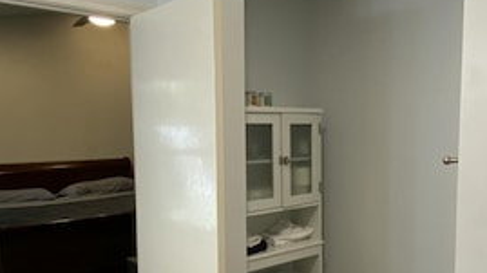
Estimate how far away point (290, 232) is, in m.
2.428
